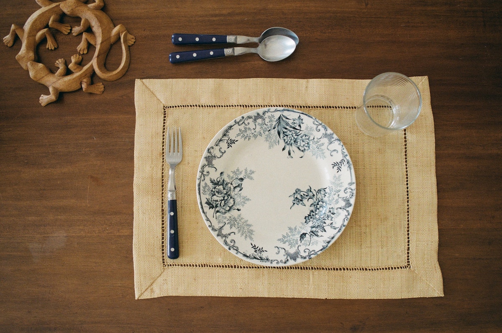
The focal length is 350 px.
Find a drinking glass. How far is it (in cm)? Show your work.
Pixel: (388, 104)
Edges: (361, 130), (413, 82)
Size in the image = √((413 − 361)² + (130 − 82)²) = 71 px
True size ≈ 11.1 cm
Depth = focal length × true size ÷ size in the image = 350 × 11.1 ÷ 71 = 54.7 cm
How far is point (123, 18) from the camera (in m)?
0.58
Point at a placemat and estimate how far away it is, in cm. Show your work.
Pixel: (368, 234)
Edges: (135, 172), (436, 219)
Size in the image = √((436 − 135)² + (219 − 172)²) = 305 px
True size ≈ 48.0 cm
Depth = focal length × true size ÷ size in the image = 350 × 48.0 ÷ 305 = 55.1 cm
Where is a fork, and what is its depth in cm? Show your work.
Pixel: (171, 189)
Edges: (171, 258), (173, 128)
Size in the image = √((173 − 171)² + (258 − 128)²) = 130 px
True size ≈ 19.9 cm
Depth = focal length × true size ÷ size in the image = 350 × 19.9 ÷ 130 = 53.6 cm
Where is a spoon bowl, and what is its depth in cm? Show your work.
Pixel: (278, 32)
Edges: (261, 34), (298, 36)
Size in the image = √((298 − 261)² + (36 − 34)²) = 37 px
True size ≈ 5.8 cm
Depth = focal length × true size ÷ size in the image = 350 × 5.8 ÷ 37 = 54.9 cm
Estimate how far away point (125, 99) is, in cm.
57.4
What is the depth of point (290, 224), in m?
0.54
